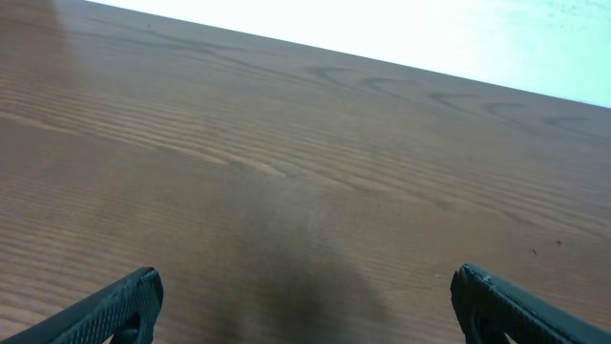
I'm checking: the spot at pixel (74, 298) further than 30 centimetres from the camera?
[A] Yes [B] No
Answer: B
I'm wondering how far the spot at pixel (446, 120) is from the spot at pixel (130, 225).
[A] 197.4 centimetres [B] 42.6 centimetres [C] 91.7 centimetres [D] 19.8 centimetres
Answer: B
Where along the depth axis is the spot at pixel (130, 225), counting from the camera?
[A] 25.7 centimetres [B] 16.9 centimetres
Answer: A
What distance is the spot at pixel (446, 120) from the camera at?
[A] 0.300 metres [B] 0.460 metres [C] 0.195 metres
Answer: B
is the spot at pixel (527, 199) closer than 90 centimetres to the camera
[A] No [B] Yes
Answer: B
